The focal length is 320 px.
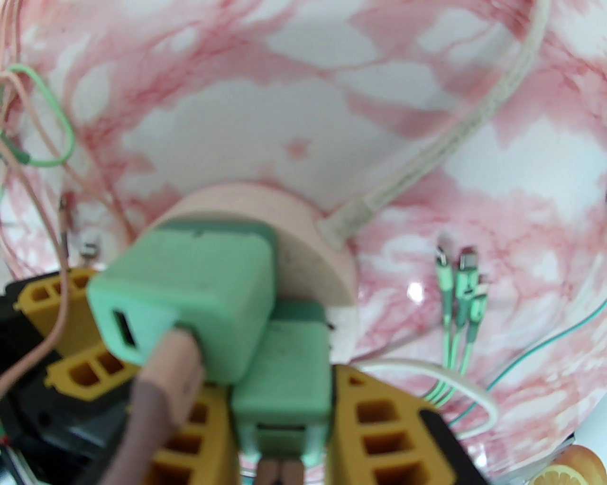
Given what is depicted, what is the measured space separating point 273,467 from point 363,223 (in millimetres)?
84

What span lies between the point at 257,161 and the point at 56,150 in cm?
11.7

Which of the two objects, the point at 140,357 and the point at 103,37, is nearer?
the point at 140,357

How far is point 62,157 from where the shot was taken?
0.135 m

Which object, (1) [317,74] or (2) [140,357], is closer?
(2) [140,357]

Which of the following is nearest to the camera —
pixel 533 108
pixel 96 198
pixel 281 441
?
pixel 281 441

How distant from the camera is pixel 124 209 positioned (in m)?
0.141

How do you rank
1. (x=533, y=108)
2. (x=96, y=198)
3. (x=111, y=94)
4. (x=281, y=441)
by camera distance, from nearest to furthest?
1. (x=281, y=441)
2. (x=533, y=108)
3. (x=111, y=94)
4. (x=96, y=198)

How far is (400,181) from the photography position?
0.108m

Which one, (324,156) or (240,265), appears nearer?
(240,265)

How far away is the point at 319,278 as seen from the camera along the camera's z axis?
10.1 cm

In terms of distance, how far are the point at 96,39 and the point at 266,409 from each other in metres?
0.162

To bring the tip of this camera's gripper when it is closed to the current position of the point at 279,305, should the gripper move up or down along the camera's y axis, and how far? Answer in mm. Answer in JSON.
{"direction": "up", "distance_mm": 24}

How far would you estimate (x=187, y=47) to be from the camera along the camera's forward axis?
0.106 m

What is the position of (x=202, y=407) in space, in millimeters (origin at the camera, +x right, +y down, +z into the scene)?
(-20, 44, 67)

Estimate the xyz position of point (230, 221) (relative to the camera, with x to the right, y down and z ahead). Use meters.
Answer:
(-0.017, -0.003, 0.099)

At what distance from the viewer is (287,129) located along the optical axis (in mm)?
115

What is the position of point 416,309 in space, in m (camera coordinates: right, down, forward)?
(0.063, 0.038, 0.139)

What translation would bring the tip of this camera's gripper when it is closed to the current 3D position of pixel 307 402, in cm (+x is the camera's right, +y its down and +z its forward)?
(0.3, -0.9, -2.5)

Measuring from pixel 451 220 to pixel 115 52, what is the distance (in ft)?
0.540

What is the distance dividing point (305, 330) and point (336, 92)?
0.082 m

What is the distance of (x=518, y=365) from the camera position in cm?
14.8

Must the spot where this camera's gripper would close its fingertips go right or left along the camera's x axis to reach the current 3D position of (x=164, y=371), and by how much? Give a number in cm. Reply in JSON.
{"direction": "left", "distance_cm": 2.5}

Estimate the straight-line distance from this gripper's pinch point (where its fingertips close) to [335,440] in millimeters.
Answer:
32

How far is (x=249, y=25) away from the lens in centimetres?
9.9

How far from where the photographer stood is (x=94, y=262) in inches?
6.30

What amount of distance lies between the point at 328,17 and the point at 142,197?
0.366 ft
